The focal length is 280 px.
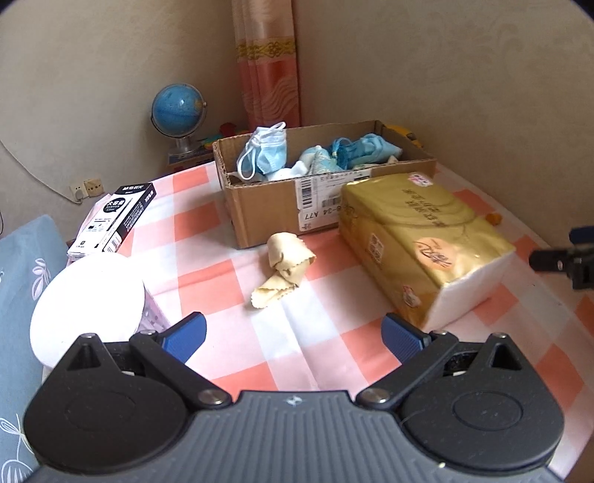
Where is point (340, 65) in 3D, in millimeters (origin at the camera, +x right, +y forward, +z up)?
(114, 560, 450)

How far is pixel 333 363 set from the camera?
6.97 inches

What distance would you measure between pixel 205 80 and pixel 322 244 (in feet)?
3.56

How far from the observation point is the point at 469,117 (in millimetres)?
317

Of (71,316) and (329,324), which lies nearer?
(71,316)

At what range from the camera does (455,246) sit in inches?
6.59

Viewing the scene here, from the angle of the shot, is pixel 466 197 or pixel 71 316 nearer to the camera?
pixel 71 316

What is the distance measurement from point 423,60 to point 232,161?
1.179ft

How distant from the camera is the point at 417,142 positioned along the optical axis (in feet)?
1.35

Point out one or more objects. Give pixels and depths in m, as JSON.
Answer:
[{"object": "gold tissue pack", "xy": [419, 237], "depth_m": 0.175}, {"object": "black-and-white carton", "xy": [114, 219], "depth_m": 0.300}, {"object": "cardboard box", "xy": [267, 207], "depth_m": 0.241}, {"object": "white-lidded jar", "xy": [88, 297], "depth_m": 0.143}, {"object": "globe", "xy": [178, 111], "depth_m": 0.846}, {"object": "crumpled beige cloth", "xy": [283, 263], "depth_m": 0.221}]

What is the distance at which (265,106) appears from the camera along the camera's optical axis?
0.77 meters

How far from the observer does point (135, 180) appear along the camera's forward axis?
110.2cm

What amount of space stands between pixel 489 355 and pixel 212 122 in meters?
1.27

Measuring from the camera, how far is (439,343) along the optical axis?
3.27 inches

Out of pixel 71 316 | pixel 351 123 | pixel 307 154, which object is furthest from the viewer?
pixel 351 123

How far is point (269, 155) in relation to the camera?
276mm

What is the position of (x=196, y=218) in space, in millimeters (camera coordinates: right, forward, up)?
(-118, 319, 38)

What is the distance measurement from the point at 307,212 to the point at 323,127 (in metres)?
0.15
